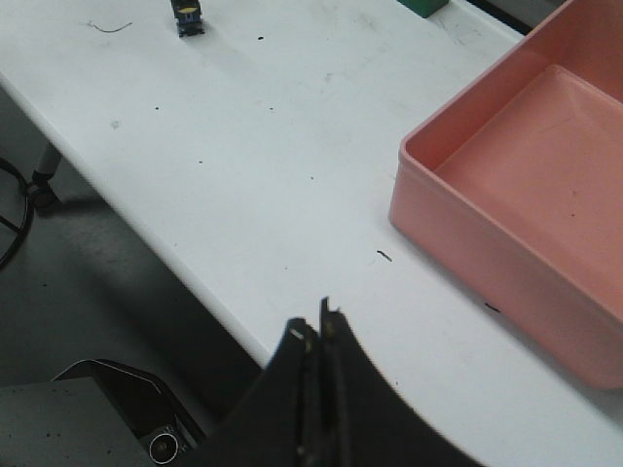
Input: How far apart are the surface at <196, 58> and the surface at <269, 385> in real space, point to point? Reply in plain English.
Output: Just about 0.498 m.
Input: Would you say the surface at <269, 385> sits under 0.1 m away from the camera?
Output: Yes.
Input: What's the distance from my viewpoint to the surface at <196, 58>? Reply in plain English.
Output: I'd say 0.521 m.
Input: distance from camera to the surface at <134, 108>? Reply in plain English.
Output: Maybe 0.480 m.
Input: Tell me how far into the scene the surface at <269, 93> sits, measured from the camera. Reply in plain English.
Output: 0.504 m.
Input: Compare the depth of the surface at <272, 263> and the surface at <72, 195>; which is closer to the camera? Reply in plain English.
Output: That would be the surface at <272, 263>.
